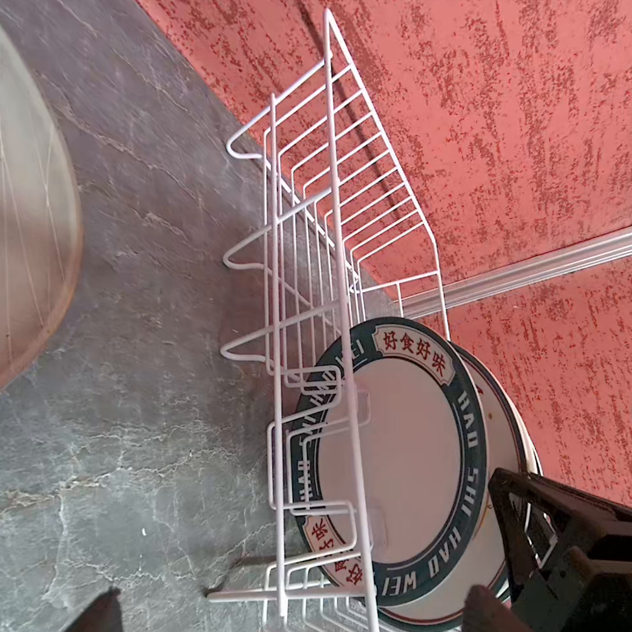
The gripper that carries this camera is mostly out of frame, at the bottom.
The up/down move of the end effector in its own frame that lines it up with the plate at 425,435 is 78 millimetres down.
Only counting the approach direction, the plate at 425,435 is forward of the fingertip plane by 169 millimetres.
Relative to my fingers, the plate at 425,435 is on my right.
